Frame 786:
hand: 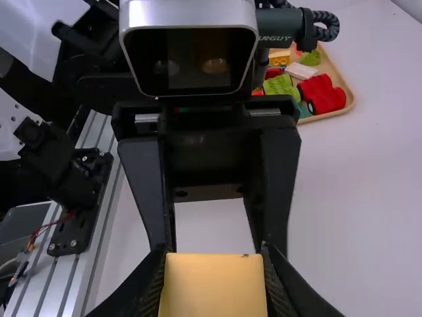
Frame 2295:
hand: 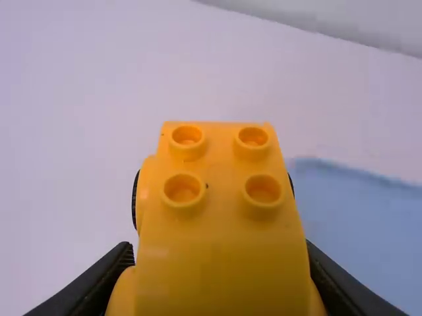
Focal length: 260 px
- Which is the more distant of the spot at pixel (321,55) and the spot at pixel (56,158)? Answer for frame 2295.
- The spot at pixel (321,55) sits farther back.
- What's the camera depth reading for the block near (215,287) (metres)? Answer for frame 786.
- Around 0.078 metres.
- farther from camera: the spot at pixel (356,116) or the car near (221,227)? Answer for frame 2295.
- Farther: the spot at pixel (356,116)
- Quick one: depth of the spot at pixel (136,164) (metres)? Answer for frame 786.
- Roughly 0.117 metres from the viewpoint.
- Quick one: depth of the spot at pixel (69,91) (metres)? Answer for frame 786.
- Roughly 0.211 metres from the viewpoint.
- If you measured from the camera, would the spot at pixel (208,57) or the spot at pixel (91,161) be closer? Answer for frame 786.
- I'd say the spot at pixel (208,57).
